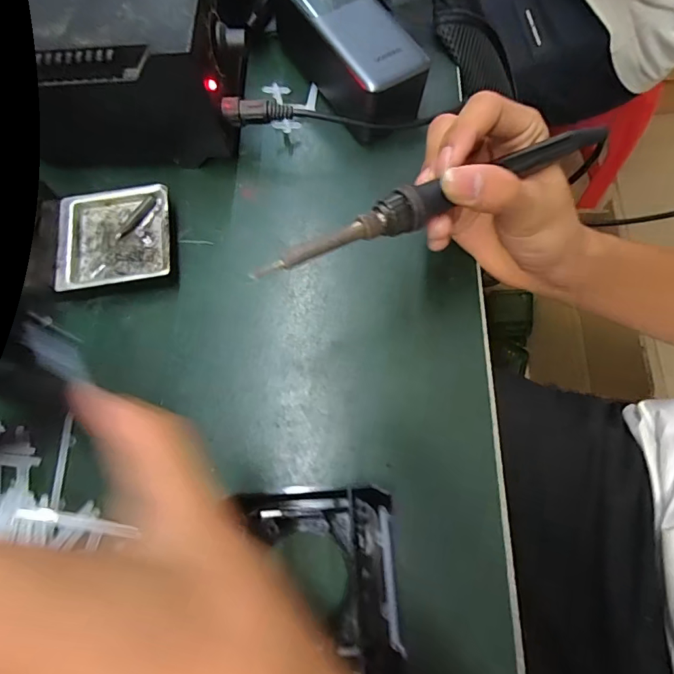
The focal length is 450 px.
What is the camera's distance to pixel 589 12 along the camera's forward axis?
52.6 centimetres

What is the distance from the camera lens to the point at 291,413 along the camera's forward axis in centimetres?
26.9

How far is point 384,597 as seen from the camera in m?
0.229

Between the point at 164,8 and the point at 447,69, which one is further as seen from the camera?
the point at 447,69

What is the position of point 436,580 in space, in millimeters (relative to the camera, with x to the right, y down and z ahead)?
(54, 131, 240)

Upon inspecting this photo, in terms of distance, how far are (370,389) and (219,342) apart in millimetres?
101

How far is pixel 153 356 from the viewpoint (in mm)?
286

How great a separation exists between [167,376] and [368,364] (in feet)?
0.414

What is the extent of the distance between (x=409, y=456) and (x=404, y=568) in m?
0.059

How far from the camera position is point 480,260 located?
298 mm

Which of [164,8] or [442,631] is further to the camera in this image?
[164,8]

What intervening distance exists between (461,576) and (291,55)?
1.274 ft

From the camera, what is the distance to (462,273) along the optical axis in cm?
29.5

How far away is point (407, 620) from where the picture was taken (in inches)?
8.96

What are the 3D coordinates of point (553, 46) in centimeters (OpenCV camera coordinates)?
(25.9, -34.6, 53.2)

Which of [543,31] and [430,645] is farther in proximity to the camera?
[543,31]

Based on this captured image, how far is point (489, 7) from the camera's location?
0.599 meters

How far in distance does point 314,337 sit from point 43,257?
0.178 metres

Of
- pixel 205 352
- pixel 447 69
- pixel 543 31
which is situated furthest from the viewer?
pixel 543 31

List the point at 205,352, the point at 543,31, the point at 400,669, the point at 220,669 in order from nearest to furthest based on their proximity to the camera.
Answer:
the point at 220,669
the point at 400,669
the point at 205,352
the point at 543,31

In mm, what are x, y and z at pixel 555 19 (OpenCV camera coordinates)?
(258, -375, 528)

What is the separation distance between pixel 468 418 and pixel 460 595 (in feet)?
0.310

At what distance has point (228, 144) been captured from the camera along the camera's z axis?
31.0 cm
